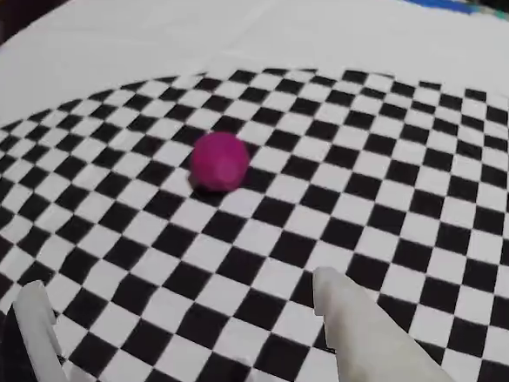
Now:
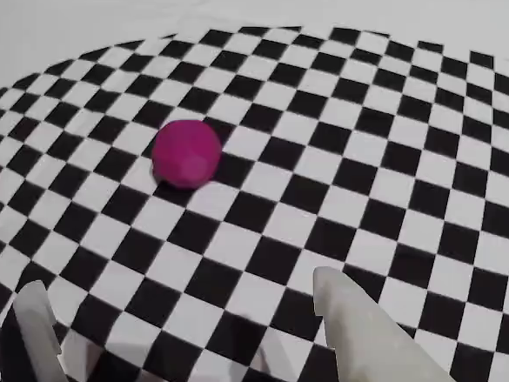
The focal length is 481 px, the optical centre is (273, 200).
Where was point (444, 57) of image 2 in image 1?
[441, 94]
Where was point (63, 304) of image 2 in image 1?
[103, 282]
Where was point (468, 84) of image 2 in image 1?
[463, 115]
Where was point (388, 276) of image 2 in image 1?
[392, 262]
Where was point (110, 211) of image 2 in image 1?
[150, 209]
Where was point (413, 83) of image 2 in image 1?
[414, 114]
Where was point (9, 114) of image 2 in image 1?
[55, 130]
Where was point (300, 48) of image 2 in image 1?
[316, 86]
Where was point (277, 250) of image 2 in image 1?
[296, 241]
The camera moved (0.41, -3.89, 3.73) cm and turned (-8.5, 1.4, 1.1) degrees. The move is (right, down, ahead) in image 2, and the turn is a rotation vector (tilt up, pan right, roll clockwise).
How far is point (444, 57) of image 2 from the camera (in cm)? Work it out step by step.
Match in image 1: (441, 94)
Lens distortion: too large to triangulate
Estimated depth ≈ 30.1 cm
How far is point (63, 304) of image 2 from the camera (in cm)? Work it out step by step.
Match in image 1: (103, 282)
Lens distortion: too large to triangulate
Estimated depth ≈ 19.8 cm
